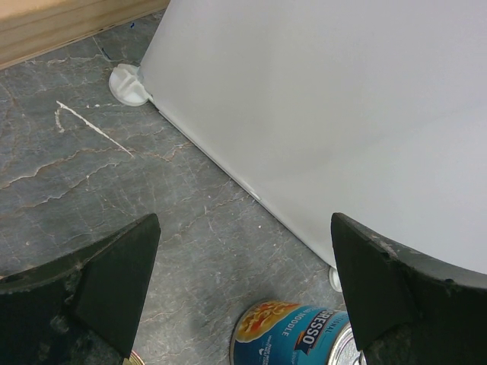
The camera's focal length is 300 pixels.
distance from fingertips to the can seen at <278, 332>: 123 millimeters
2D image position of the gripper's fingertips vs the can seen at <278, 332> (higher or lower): higher
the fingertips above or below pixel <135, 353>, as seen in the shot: above
